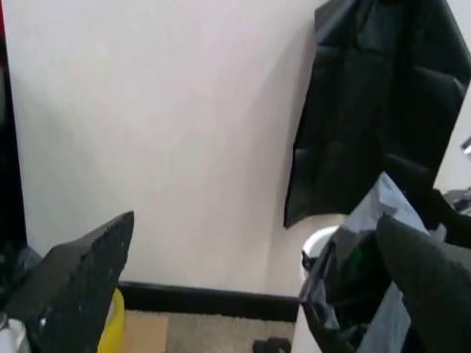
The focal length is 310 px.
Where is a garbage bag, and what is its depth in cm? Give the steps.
Position in the image: (393, 69)
Endpoints: (305, 100), (454, 124)
Apparent size = sqrt((454 - 305)**2 + (124 - 100)**2) = 151 px
Real size ~ 25.0 cm
Distance from the camera = focal length * real size / apparent size = 310 * 25.0 / 151 = 51.3 cm
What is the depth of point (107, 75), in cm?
49.4
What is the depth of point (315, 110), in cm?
48.5
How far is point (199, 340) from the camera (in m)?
0.61
